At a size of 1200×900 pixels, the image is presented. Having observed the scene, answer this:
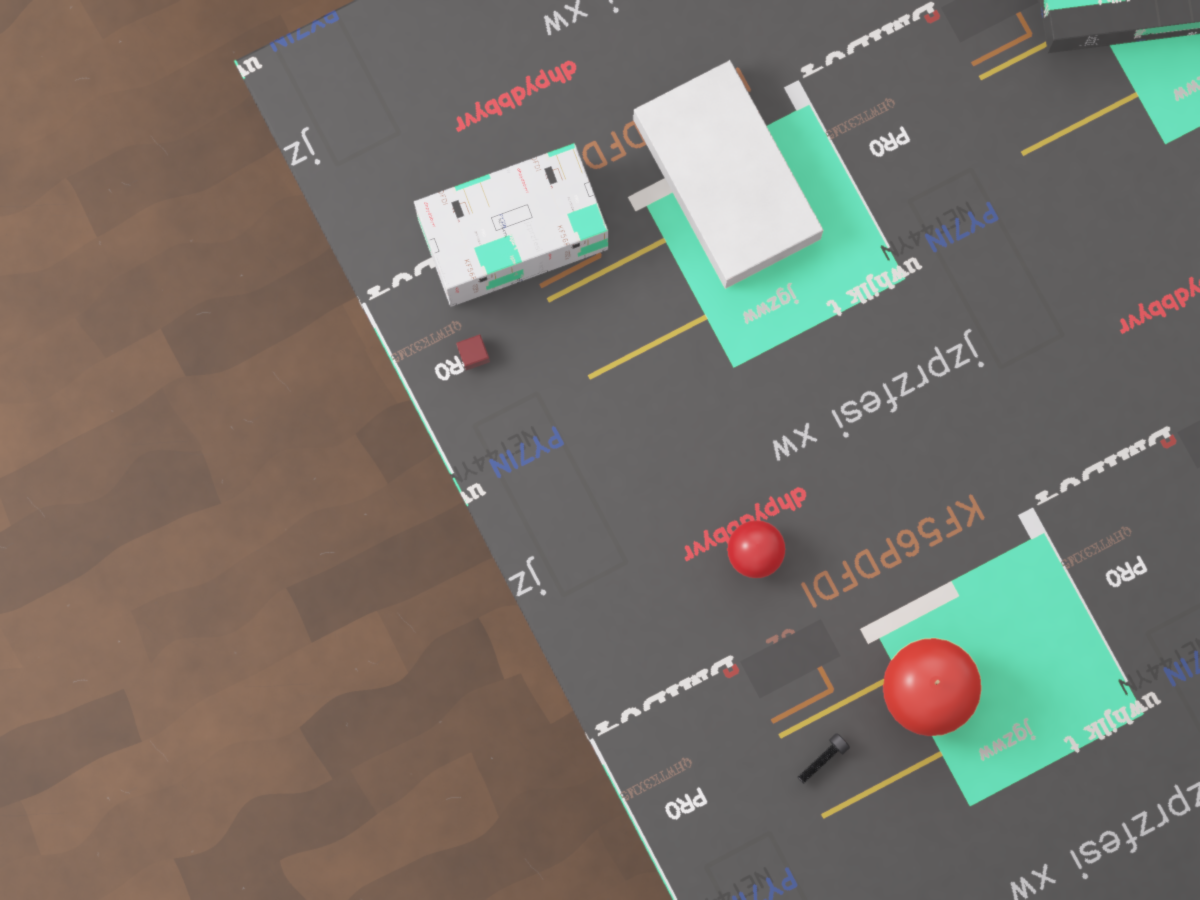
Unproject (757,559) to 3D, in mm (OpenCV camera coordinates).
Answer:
(116, 81, 2602)

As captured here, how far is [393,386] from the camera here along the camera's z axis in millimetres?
3301

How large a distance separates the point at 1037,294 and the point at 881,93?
19.5 centimetres

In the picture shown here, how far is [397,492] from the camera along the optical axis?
3286 millimetres

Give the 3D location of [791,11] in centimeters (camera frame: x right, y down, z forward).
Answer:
(14.7, -33.7, 270.8)

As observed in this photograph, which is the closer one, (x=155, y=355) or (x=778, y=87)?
(x=778, y=87)

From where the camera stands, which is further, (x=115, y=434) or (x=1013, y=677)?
(x=115, y=434)

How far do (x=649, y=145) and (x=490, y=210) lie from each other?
0.477 feet

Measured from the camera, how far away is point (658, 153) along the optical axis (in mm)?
2657

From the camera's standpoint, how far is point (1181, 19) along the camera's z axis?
2.667 m

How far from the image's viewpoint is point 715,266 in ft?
8.738

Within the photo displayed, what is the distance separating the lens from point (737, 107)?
2662 millimetres

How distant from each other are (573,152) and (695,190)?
0.328 feet

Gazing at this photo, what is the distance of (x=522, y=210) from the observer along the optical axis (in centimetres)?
261.5

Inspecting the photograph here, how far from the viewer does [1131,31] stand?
8.757 feet

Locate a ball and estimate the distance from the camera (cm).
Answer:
[756, 549], 260.1 cm

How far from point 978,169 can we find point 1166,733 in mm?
450
